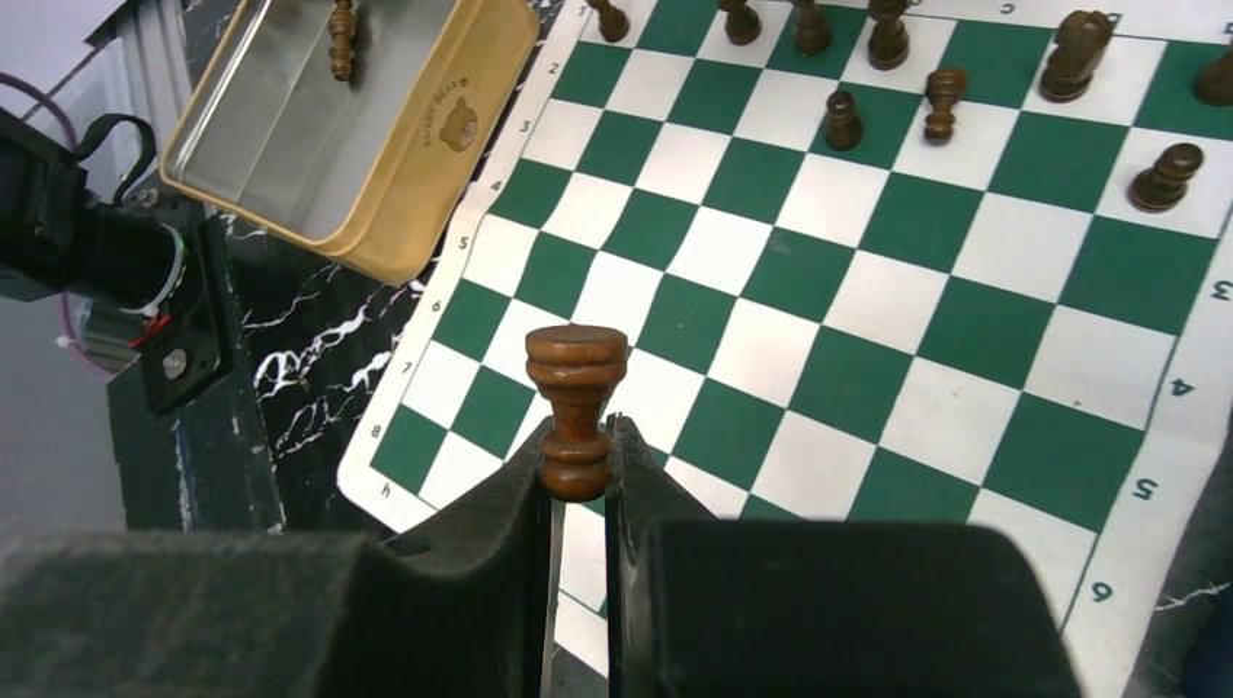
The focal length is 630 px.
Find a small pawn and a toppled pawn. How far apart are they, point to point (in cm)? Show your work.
Small pawn: at (948, 79), depth ~ 24.9 cm
Toppled pawn: at (1158, 188), depth ~ 21.5 cm
Offset in the image plane ~ 7.6 cm
Depth offset = 24.9 - 21.5 = 3.4 cm
Distance = sqrt(offset in the image plane**2 + depth offset**2) = sqrt(7.6**2 + 3.4**2) = 8.3 cm
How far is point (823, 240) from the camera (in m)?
0.267
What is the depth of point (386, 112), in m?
0.397
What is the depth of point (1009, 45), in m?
0.257
